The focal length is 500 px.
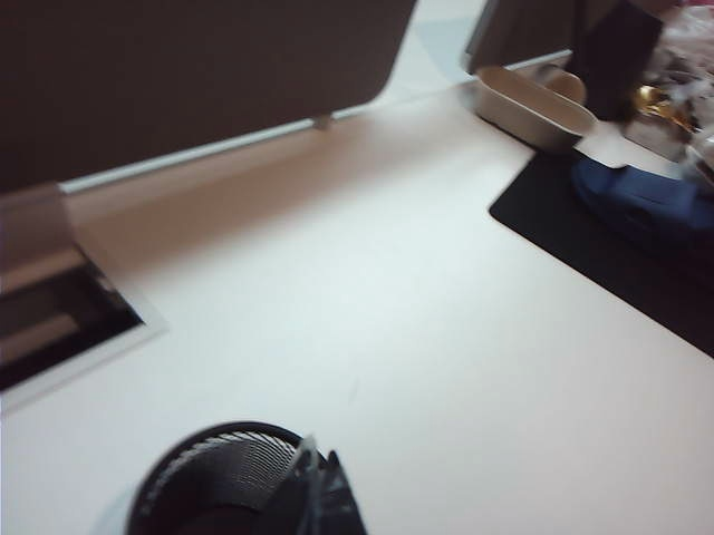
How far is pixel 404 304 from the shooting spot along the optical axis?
0.458 meters

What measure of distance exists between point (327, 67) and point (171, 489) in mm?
437

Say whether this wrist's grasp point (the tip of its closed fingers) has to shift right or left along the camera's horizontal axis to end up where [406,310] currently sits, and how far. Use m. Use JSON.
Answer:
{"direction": "right", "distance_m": 0.045}

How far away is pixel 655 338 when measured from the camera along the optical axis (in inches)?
20.95

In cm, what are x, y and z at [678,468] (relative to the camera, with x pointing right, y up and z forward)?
(25.9, -16.6, 42.2)

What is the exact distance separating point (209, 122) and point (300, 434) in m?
0.292

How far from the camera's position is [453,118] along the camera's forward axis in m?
0.747

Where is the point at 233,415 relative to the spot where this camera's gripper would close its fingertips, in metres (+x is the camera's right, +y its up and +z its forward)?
(-0.080, -0.060, 0.246)

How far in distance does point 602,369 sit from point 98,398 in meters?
0.421

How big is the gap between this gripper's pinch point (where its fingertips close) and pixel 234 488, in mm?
216

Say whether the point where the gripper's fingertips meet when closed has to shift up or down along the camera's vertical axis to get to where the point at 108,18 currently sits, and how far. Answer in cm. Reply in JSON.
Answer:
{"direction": "up", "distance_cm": 20.2}

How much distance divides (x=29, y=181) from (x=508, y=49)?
75.7cm

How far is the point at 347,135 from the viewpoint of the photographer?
2.055 feet

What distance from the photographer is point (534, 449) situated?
393 mm

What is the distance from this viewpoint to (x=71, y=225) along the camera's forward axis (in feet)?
1.332

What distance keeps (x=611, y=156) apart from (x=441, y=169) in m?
0.366

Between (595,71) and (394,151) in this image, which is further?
(595,71)

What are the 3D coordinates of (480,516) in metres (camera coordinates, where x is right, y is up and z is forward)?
(0.077, -0.167, 0.343)

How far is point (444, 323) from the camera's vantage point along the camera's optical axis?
17.95 inches

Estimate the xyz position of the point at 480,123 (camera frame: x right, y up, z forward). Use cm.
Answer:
(17.1, 21.9, 76.3)

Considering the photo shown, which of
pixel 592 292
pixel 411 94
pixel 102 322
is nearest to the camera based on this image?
pixel 102 322

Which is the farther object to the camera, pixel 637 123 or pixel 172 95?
pixel 637 123

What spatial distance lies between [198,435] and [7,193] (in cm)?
26.5

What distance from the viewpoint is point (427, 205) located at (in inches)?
22.65

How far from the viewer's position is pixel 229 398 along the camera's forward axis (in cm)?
34.8

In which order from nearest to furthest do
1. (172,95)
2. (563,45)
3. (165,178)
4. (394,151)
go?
(172,95) → (165,178) → (394,151) → (563,45)

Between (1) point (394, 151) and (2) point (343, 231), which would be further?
(1) point (394, 151)
